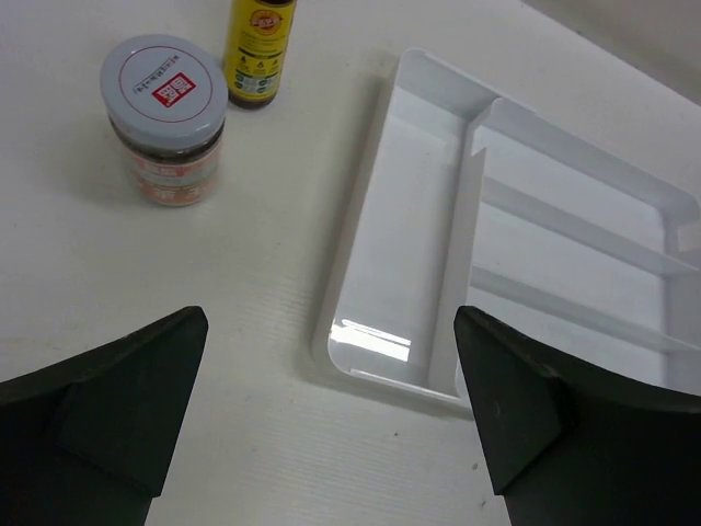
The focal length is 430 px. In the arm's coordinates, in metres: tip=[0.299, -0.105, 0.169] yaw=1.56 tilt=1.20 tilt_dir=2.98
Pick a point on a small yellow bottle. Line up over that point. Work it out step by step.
Small yellow bottle: at (260, 49)
Spot straight below the gripper: (254, 356)
Error right in the picture ≈ -0.019 m
Error up in the picture ≈ 0.187 m
Picture right, in the arm's axes = (cos(yaw), sin(yaw)) = (cos(1.56), sin(1.56)) = (0.011, 1.000)
Picture up, in the arm's axes = (-sin(yaw), cos(yaw)) = (-1.000, 0.011)
Move = error right × picture right + error up × picture up = -0.019 × (0.011, 1.000) + 0.187 × (-1.000, 0.011) = (-0.187, -0.017) m
Goal = tip + move = (0.299, -0.105) + (-0.187, -0.017) = (0.112, -0.122) m
Distance to move = √((-0.187)² + (-0.017)²) = 0.188 m
Already lined up (within 0.02 m)? 0.188 ≥ 0.02, so no
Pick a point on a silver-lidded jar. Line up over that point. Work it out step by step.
Silver-lidded jar: at (164, 115)
Spot straight below the gripper: (254, 356)
Error right in the picture ≈ -0.067 m
Error up in the picture ≈ 0.109 m
Picture right, in the arm's axes = (cos(yaw), sin(yaw)) = (cos(1.56), sin(1.56)) = (0.011, 1.000)
Picture up, in the arm's axes = (-sin(yaw), cos(yaw)) = (-1.000, 0.011)
Move = error right × picture right + error up × picture up = -0.067 × (0.011, 1.000) + 0.109 × (-1.000, 0.011) = (-0.110, -0.066) m
Goal = tip + move = (0.299, -0.105) + (-0.110, -0.066) = (0.189, -0.171) m
Distance to move = √((-0.110)² + (-0.066)²) = 0.128 m
Already lined up (within 0.02 m)? 0.128 ≥ 0.02, so no
